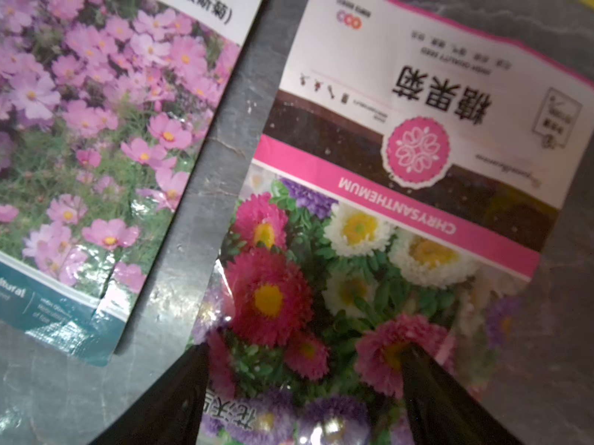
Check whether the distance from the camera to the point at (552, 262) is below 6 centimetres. no
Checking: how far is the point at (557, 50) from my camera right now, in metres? around 0.086 metres
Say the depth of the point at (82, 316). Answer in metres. around 0.101 metres
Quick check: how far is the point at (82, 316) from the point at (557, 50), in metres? around 0.201 metres
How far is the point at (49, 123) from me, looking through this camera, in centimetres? around 9.4 centimetres
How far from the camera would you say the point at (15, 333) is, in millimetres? around 106 millimetres
